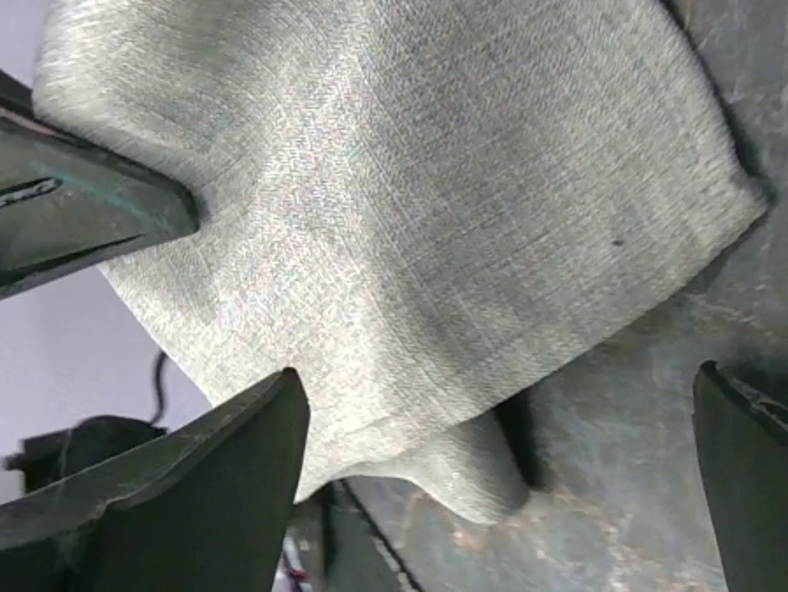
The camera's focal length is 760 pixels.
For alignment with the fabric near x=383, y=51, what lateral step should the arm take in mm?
Left 26 mm
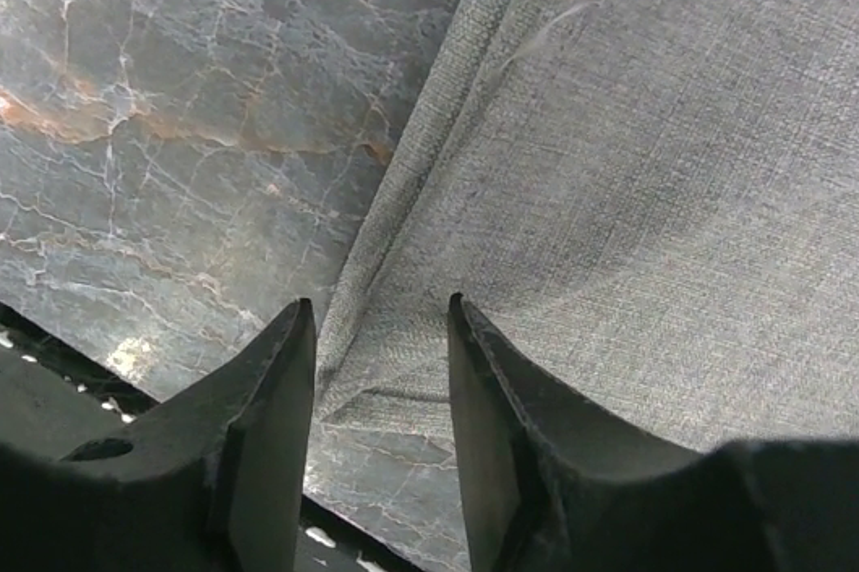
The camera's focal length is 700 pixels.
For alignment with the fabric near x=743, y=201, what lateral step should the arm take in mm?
Right 84 mm
